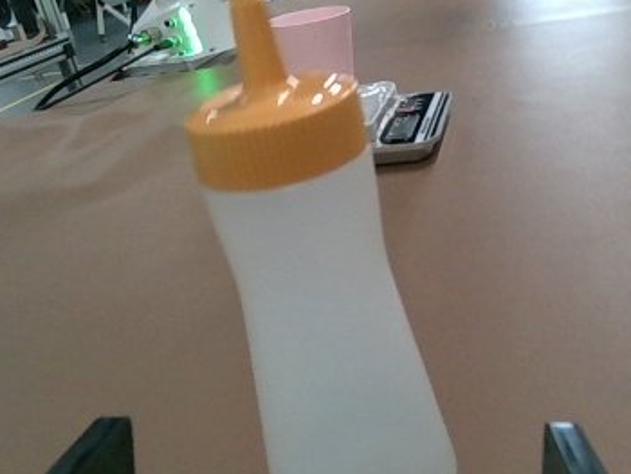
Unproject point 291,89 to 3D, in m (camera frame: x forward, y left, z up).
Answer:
(0.176, 0.006, 0.038)

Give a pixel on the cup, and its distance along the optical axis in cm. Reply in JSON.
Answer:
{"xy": [312, 38], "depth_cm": 57.8}

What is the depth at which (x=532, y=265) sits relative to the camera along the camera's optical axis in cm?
39.0

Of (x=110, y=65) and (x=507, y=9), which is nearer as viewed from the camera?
(x=507, y=9)

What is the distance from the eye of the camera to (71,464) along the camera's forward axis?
0.136 metres

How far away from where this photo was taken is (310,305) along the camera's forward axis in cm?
18.0

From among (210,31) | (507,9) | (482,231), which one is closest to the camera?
(482,231)

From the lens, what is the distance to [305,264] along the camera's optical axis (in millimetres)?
174

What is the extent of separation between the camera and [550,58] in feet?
2.518

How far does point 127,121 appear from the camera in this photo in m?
0.904

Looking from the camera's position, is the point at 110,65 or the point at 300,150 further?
the point at 110,65

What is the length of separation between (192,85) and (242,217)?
89.3 cm

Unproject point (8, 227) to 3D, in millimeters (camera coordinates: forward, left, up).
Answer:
(636, 265, 9)

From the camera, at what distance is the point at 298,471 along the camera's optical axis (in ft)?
0.670

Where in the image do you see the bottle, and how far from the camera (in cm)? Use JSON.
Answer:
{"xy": [321, 323], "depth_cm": 18.3}

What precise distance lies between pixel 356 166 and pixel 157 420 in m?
0.217

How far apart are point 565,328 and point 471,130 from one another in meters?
0.313

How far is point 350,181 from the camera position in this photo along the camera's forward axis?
0.176 m

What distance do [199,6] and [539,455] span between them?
40.89 inches
